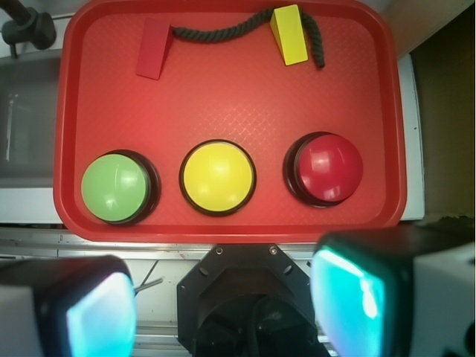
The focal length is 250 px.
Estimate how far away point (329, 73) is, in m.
0.294
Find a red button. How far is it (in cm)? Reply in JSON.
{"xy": [325, 168], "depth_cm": 25.2}
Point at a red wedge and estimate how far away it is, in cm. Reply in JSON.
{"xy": [154, 49], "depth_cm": 27.6}
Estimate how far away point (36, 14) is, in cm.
26.2
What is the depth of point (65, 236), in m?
0.277
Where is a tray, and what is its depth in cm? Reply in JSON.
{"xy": [223, 104], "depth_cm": 28.6}
